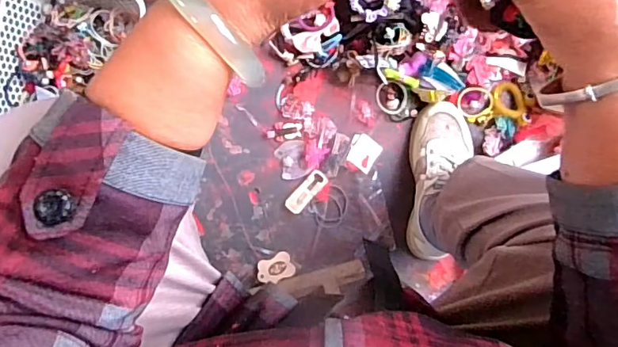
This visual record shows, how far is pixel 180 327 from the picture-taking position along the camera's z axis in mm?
404

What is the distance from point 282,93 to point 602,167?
57.7cm

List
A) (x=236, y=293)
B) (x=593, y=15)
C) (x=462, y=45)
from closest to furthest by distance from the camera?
(x=593, y=15)
(x=236, y=293)
(x=462, y=45)

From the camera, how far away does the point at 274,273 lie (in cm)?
80.5

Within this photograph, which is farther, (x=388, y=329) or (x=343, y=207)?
(x=343, y=207)

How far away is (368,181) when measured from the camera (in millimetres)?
803

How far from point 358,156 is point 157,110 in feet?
1.853

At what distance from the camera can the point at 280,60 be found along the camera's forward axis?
78.8 centimetres

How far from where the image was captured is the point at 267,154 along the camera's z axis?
807 mm

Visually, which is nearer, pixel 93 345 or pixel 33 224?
pixel 33 224

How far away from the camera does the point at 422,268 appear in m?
0.829

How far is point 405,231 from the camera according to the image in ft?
2.723

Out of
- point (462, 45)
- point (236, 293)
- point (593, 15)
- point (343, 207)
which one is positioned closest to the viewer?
point (593, 15)

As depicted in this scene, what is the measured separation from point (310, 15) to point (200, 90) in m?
0.542

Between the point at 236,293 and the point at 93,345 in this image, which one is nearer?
the point at 93,345

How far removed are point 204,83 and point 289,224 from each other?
1.886 feet

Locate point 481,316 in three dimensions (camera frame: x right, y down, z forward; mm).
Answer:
(144, 119, 423)

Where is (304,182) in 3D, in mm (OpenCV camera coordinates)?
(-7, 14, 803)

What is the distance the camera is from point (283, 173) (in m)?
0.806

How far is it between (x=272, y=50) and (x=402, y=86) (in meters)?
0.209

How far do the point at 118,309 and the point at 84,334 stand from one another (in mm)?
21

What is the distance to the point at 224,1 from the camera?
242 millimetres

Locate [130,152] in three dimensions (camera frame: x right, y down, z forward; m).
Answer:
(-0.089, -0.010, 0.253)
